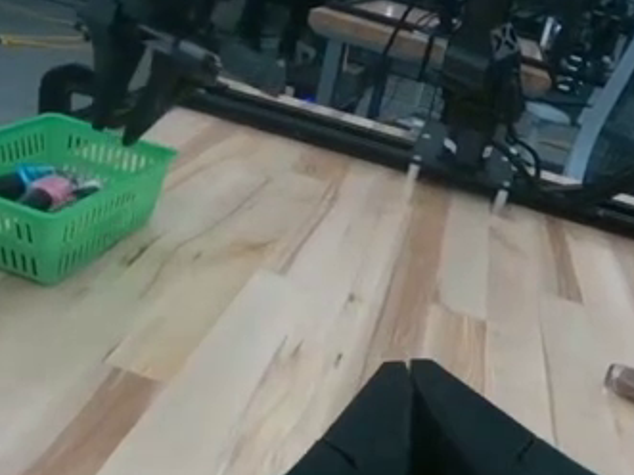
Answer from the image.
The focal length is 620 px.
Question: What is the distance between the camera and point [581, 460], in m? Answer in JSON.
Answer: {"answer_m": 0.342}

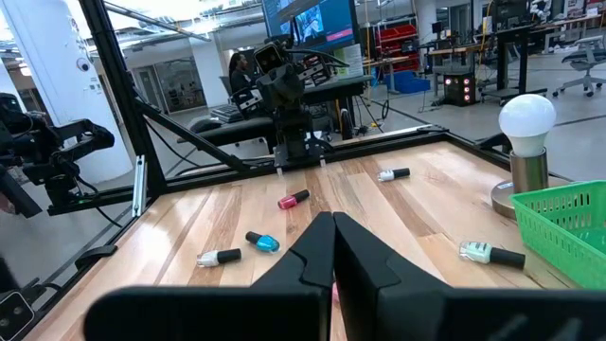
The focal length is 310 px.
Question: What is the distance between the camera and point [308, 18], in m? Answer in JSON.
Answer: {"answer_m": 1.159}

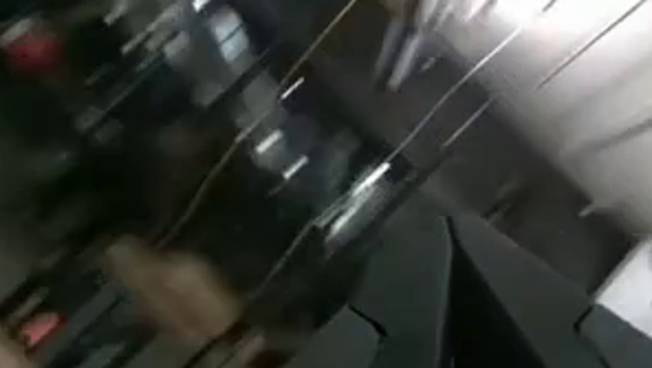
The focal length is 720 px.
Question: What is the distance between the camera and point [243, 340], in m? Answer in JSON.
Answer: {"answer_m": 2.269}

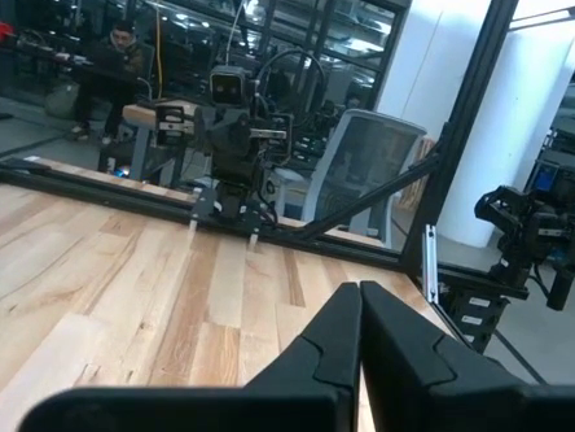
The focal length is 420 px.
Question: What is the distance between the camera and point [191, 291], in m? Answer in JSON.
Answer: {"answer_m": 0.538}

